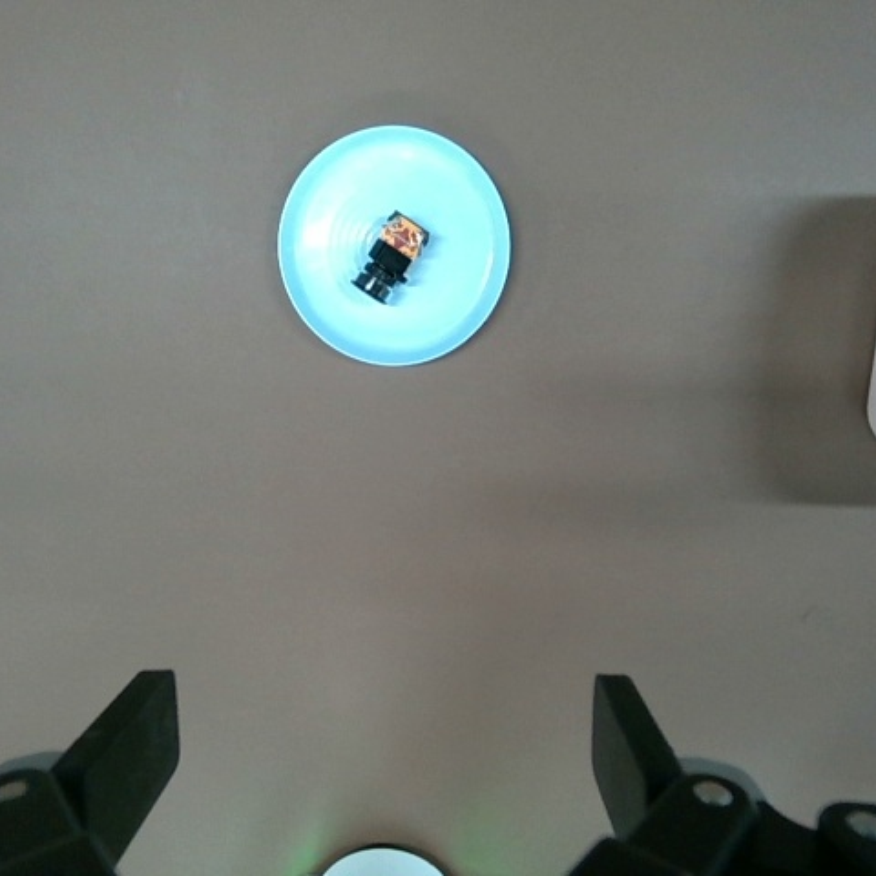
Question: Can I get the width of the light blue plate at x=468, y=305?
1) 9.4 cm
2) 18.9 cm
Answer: 2) 18.9 cm

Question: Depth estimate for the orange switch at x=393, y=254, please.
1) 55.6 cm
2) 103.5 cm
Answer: 1) 55.6 cm

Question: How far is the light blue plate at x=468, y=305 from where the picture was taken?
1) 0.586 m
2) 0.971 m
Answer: 1) 0.586 m

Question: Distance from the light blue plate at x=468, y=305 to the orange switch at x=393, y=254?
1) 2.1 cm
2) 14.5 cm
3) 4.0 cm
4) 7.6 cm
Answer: 4) 7.6 cm

